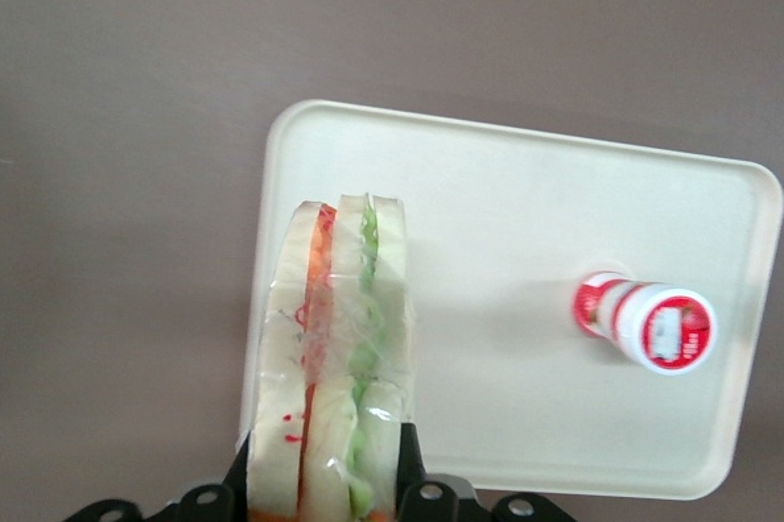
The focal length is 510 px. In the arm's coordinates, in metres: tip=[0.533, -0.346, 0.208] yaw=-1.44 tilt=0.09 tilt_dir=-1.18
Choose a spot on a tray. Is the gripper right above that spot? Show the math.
Tray: at (529, 405)
Where the gripper would land: (327, 425)
Gap right in the image ≈ 0.155 m
Gap up in the image ≈ -0.088 m (measured parallel to the ground, though from here the point appears above the landing spot)
Image right, in the arm's axes = (cos(yaw), sin(yaw)) = (cos(-1.44), sin(-1.44)) = (0.130, -0.991)
Image up, in the arm's axes = (-sin(yaw), cos(yaw)) = (0.991, 0.130)
Move = gap right × image right + gap up × image up = 0.155 × (0.130, -0.991) + (-0.088) × (0.991, 0.130) = (-0.067, -0.165) m
New position = tip + move = (0.533, -0.346) + (-0.067, -0.165) = (0.466, -0.511) m
Distance to move = √((-0.067)² + (-0.165)²) = 0.178 m
Lined up (within 0.02 m)? 0.178 ≥ 0.02, so no
